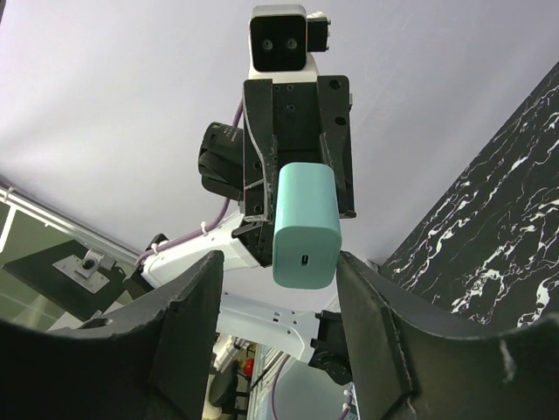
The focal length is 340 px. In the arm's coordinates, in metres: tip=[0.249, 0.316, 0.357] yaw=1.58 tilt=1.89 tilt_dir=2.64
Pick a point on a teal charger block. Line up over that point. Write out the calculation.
Teal charger block: pixel (307, 231)
Going straight down, the gripper lands at: (304, 273)
Error right in the image ≈ 0.021 m
Error up in the image ≈ -0.014 m (measured parallel to the ground, though from here the point appears above the landing spot)
Image right, in the arm's axes = (cos(yaw), sin(yaw)) = (cos(1.58), sin(1.58)) = (-0.009, 1.000)
Image up, in the arm's axes = (-sin(yaw), cos(yaw)) = (-1.000, -0.009)
Move = error right × image right + error up × image up = 0.021 × (-0.009, 1.000) + (-0.014) × (-1.000, -0.009) = (0.014, 0.021) m
Goal = tip + move = (0.249, 0.316) + (0.014, 0.021) = (0.263, 0.337) m
Length of the move = √(0.014² + 0.021²) = 0.025 m
Lined up to begin with (within 0.02 m)? 0.025 ≥ 0.02, so no
